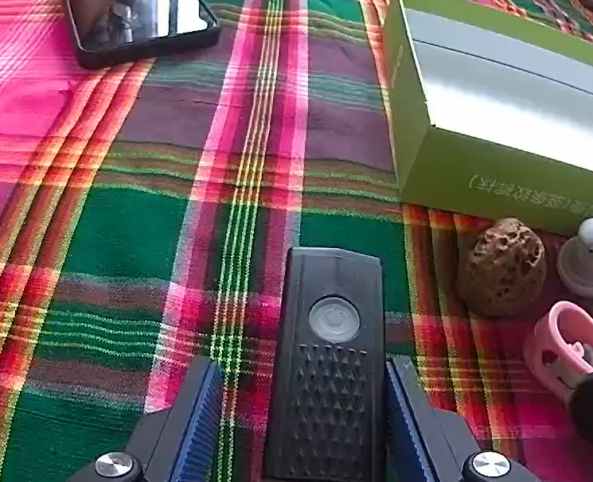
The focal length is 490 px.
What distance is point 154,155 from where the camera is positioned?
17.8 cm

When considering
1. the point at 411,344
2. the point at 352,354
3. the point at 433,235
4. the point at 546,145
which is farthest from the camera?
the point at 546,145

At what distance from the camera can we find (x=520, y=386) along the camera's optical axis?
0.449 ft

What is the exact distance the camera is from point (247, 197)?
17.1cm

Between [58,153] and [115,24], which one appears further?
[115,24]

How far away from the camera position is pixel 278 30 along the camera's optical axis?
0.255 metres

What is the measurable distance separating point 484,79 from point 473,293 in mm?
162

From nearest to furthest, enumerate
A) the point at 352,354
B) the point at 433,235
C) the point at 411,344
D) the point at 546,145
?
the point at 352,354 → the point at 411,344 → the point at 433,235 → the point at 546,145

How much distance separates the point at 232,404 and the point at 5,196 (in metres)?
0.112

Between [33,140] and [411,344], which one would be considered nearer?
[411,344]

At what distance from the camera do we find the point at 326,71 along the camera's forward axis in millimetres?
231

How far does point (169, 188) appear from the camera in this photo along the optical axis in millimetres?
168

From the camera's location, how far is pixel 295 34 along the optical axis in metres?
0.252

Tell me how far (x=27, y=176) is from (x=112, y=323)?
75 mm

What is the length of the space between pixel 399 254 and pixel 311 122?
7.3 cm

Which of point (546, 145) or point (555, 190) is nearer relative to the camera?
point (555, 190)

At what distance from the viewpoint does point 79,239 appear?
0.149m

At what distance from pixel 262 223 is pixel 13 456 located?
107 millimetres

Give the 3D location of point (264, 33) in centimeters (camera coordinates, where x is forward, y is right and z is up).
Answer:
(25.1, -1.7, 11.3)

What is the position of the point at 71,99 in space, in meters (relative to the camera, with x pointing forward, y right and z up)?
(0.194, -0.099, 0.063)

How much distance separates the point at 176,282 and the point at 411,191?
3.44 inches

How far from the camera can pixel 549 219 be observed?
0.172 metres

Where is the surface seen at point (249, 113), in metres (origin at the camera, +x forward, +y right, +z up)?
(0.202, -0.020, 0.054)
